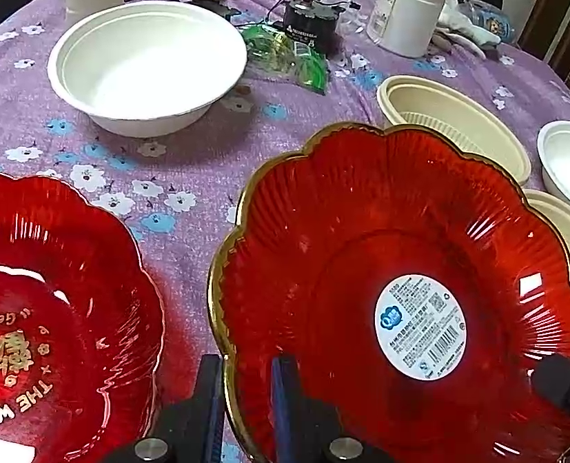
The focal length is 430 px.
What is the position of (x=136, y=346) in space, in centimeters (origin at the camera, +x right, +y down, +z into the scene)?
(-6.7, 5.2, 17.9)

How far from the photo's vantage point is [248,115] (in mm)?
347

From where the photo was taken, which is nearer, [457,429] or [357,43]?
[457,429]

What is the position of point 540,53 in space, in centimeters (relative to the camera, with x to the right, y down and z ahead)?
(107.6, -74.9, 143.1)

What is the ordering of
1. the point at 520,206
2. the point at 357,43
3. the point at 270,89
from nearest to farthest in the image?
the point at 520,206
the point at 270,89
the point at 357,43

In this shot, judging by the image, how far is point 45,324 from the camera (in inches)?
7.70

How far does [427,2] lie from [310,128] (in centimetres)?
26.9

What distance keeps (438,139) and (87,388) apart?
0.199 meters

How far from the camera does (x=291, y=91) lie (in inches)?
15.30

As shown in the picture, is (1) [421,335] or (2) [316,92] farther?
(2) [316,92]

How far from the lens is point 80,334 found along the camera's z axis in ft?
0.646

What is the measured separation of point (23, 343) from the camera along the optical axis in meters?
0.185

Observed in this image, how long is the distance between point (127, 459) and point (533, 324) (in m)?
0.172

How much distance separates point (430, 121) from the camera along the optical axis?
15.32 inches

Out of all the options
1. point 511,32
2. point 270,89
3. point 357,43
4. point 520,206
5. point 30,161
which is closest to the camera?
point 520,206

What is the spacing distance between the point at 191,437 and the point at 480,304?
0.468 feet

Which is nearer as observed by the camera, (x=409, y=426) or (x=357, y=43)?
(x=409, y=426)

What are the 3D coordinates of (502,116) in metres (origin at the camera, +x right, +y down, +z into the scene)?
(0.272, -0.145, 0.467)

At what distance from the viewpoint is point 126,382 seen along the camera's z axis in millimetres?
178

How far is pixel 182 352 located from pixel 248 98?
0.240 metres

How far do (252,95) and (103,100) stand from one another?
13.3cm

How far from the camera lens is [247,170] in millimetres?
307

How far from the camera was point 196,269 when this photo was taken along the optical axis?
0.246 meters
